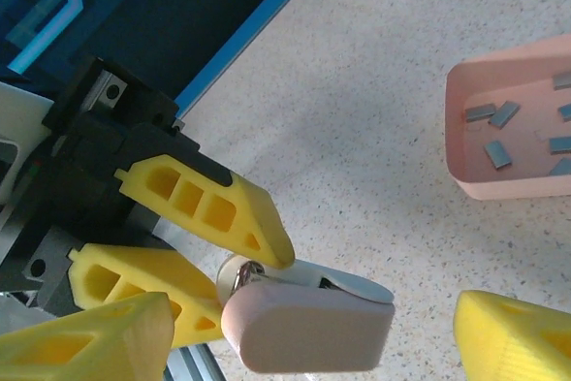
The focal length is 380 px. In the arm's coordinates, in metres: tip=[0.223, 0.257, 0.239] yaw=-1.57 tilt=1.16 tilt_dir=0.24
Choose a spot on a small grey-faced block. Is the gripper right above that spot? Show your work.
Small grey-faced block: at (500, 158)
Going straight down, the gripper lands at: (373, 343)
Gap right in the image: about 0.066 m
Gap up in the image: about 0.171 m
Image right, in the arm's axes = (cos(yaw), sin(yaw)) = (cos(-1.57), sin(-1.57)) = (0.001, -1.000)
Image up, in the arm's axes = (-sin(yaw), cos(yaw)) = (1.000, 0.001)
Move = gap right * image right + gap up * image up = 0.066 * (0.001, -1.000) + 0.171 * (1.000, 0.001) = (0.171, -0.066) m
New position = tip + move = (0.223, 0.257) + (0.171, -0.066) = (0.394, 0.191) m
Distance to move = sqrt(0.171^2 + (-0.066)^2) = 0.183 m
Lined up (within 0.02 m)? 0.183 >= 0.02, so no
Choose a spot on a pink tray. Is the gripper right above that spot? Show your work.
Pink tray: at (517, 74)
Going straight down, the gripper lands at: (373, 343)
Gap right in the image: about 0.104 m
Gap up in the image: about 0.246 m
Image right, in the arm's axes = (cos(yaw), sin(yaw)) = (cos(-1.57), sin(-1.57)) = (0.001, -1.000)
Image up, in the arm's axes = (-sin(yaw), cos(yaw)) = (1.000, 0.001)
Move = gap right * image right + gap up * image up = 0.104 * (0.001, -1.000) + 0.246 * (1.000, 0.001) = (0.246, -0.104) m
New position = tip + move = (0.223, 0.257) + (0.246, -0.104) = (0.469, 0.153) m
Distance to move = sqrt(0.246^2 + (-0.104)^2) = 0.267 m
Lined up (within 0.02 m)? 0.267 >= 0.02, so no
